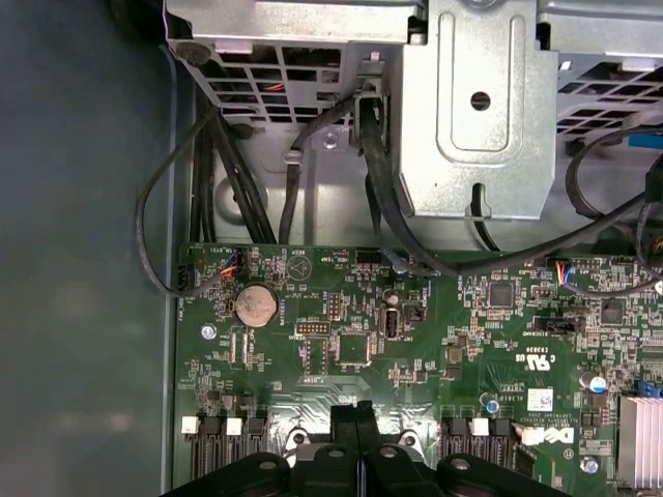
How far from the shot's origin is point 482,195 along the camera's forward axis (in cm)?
12.5

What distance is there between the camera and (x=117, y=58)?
14.6 centimetres

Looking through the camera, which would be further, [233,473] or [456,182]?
[456,182]

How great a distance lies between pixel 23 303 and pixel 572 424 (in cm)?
24.0

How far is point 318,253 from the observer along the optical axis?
0.675 ft

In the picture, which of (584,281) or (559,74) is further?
(584,281)

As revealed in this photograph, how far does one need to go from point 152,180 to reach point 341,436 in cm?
12.3

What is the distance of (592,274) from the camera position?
208 mm

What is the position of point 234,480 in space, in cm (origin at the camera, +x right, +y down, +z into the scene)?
(-2.1, 5.2, 9.2)

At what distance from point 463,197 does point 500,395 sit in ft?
0.43

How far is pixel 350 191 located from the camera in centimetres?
22.0

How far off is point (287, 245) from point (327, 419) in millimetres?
89

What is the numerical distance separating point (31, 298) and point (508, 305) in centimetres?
19.7

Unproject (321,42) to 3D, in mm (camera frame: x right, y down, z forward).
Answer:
(-2, -66, 128)

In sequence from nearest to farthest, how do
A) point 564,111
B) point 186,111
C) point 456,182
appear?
point 456,182 → point 564,111 → point 186,111

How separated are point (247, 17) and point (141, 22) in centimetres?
4.7

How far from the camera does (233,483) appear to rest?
3.60 inches

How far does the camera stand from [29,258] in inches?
4.21

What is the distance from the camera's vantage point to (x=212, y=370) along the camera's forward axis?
0.672 ft

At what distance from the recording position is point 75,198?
0.413 ft

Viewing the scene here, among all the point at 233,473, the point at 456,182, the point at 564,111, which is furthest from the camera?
the point at 564,111

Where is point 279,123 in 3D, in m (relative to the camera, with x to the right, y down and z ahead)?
(-0.026, -0.066, 0.211)
